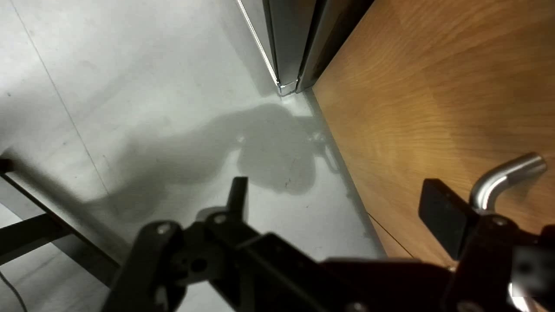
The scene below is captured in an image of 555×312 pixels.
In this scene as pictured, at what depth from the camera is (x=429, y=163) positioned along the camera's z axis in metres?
0.28

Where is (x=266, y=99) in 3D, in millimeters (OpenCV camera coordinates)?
(-32, -167, 936)

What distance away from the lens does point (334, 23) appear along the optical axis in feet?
1.04

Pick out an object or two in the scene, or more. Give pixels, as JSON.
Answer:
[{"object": "curved metal handle", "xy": [490, 186]}]

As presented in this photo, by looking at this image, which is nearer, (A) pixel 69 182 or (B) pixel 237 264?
(B) pixel 237 264

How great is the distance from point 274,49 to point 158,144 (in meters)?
0.71

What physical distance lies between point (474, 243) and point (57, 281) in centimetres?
123.9

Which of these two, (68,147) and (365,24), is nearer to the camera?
(365,24)

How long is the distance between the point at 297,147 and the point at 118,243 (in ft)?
2.05

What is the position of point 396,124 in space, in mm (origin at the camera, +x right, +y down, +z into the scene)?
(121, -32, 323)

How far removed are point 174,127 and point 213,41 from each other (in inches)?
10.87

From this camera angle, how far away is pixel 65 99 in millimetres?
950

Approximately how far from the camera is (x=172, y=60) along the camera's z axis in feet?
3.06

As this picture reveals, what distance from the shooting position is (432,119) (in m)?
0.25

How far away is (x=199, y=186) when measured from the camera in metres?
0.96

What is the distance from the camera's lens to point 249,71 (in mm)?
932

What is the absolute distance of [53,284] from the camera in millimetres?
1008

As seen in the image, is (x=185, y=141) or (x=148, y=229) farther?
(x=185, y=141)
